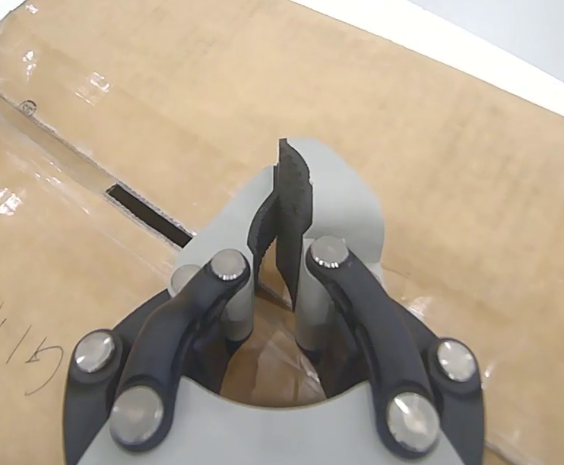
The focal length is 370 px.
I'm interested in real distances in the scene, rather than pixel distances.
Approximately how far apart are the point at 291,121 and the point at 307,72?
26 millimetres

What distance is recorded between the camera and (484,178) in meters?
0.13

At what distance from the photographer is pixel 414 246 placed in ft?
0.41

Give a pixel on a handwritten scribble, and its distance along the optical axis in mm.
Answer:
[11, 346], 125 mm

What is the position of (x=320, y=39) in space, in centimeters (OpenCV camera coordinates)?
(1.6, -8.7, 15.4)

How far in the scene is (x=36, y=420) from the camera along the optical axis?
11.8cm

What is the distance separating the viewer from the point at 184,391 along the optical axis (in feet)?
0.23

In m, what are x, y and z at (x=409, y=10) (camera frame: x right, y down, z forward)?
(0.138, -0.240, 0.362)

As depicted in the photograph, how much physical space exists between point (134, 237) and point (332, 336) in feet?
0.27

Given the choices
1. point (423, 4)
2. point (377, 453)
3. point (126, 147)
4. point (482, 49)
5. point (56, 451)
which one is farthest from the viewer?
point (423, 4)

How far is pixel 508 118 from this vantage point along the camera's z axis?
13.4 cm

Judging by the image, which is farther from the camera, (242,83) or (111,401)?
(242,83)

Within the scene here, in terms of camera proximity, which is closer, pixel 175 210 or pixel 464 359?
pixel 464 359

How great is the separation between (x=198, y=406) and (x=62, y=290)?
0.290 feet

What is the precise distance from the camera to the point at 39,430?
0.12m

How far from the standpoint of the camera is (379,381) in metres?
0.07

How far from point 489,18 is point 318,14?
1.33 metres

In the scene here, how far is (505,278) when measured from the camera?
118 millimetres
